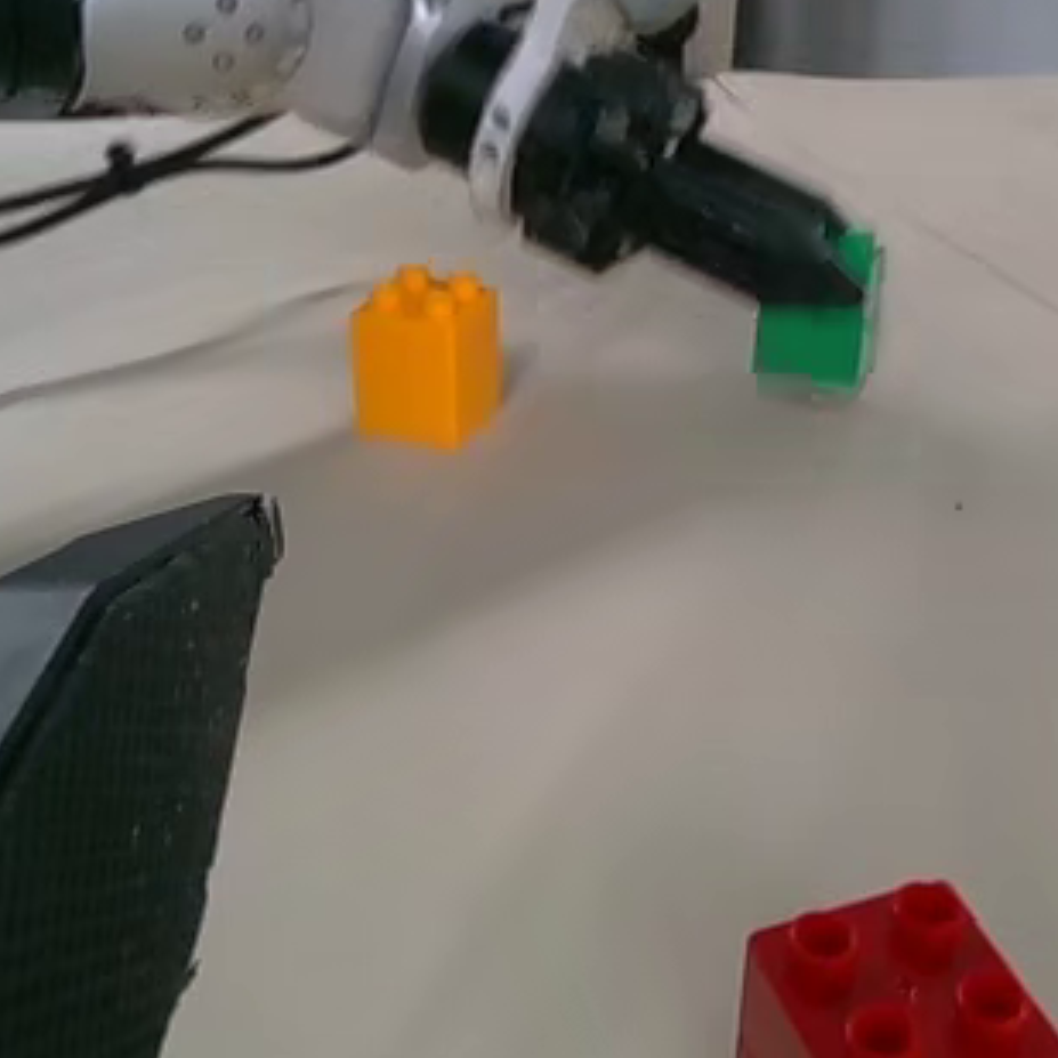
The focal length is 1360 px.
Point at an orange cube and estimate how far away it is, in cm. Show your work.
Location: (422, 333)
Endpoints: (427, 275), (427, 446)
Size in the image = 446 - 275 = 171 px
True size: about 4.7 cm
Distance from the camera = focal length * true size / size in the image = 1360 * 4.7 / 171 = 37.4 cm
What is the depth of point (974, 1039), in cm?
16.5
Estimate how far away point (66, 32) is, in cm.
33.7
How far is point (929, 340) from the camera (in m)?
0.456
